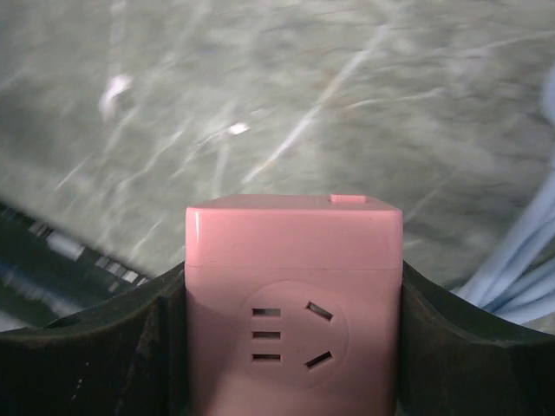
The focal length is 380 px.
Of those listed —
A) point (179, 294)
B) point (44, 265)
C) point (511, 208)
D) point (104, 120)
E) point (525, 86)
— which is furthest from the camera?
point (44, 265)

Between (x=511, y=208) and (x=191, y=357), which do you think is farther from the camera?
(x=511, y=208)

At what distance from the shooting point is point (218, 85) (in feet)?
0.693

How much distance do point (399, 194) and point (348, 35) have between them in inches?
3.31

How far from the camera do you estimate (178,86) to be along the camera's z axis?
0.721 ft

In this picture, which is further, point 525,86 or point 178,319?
point 525,86

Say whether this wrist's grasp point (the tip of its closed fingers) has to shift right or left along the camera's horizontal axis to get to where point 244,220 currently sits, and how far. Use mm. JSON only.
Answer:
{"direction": "left", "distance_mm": 17}

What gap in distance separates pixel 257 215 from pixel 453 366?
56 millimetres

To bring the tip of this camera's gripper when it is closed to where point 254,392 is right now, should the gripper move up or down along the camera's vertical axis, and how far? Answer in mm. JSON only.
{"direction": "down", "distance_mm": 32}

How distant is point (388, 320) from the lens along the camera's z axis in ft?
0.322

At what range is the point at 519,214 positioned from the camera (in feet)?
0.586

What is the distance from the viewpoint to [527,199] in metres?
0.174

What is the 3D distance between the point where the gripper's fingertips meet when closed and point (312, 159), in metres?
0.075

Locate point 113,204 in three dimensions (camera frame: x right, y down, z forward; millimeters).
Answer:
(-114, -3, 274)

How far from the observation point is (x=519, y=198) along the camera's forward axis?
17.6cm

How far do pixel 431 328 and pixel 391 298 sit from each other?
0.071 ft

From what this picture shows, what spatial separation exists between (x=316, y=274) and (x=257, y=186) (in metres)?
0.135

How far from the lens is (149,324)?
8.5 cm

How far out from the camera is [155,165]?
0.248 m

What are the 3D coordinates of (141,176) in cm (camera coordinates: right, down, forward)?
(-8.8, -2.1, 25.5)

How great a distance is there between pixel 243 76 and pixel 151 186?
10.0 centimetres

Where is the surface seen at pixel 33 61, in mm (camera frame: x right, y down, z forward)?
(-153, -93, 250)

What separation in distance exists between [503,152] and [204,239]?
0.490ft

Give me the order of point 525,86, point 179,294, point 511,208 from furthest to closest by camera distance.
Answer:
point 511,208 → point 525,86 → point 179,294

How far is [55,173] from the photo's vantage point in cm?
28.3

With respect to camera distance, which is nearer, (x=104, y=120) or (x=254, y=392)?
(x=254, y=392)

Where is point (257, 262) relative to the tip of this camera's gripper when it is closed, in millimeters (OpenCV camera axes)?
(-14, -4, -50)
